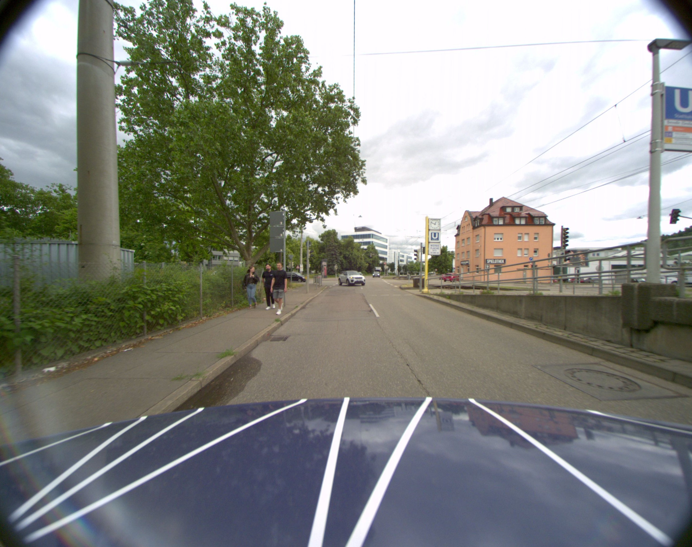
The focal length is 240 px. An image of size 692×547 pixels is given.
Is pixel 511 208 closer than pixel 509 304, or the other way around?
pixel 509 304

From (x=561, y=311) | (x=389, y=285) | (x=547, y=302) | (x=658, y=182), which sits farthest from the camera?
(x=389, y=285)

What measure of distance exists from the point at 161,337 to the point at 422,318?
7.16 meters

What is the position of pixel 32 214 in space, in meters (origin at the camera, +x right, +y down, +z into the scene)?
(-47.99, -9.38, 37.01)

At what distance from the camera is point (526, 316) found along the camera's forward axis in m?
6.38

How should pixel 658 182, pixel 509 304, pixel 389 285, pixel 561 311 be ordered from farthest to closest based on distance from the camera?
pixel 389 285 > pixel 509 304 > pixel 561 311 > pixel 658 182

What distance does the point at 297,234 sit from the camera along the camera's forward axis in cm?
2878

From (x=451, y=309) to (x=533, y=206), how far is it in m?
57.8

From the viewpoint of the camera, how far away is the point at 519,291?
1831 centimetres

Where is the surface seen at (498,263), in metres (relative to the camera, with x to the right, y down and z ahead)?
(31.60, -2.58, 50.69)

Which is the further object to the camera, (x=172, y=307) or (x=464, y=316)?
(x=464, y=316)

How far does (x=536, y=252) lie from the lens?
50.1 meters

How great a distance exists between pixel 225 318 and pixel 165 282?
8.39ft

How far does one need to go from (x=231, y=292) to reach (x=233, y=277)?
0.60 m

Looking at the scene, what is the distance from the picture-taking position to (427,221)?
15.1m

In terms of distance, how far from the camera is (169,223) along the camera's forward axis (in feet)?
57.2

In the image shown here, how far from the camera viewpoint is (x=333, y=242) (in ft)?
224

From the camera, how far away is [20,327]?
3042 mm

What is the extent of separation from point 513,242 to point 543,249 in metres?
6.08

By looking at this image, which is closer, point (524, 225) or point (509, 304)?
point (509, 304)

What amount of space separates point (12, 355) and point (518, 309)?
9563 millimetres

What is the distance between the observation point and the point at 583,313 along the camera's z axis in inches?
188

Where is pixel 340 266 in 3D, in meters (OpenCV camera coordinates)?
(-1.93, -2.74, 69.47)
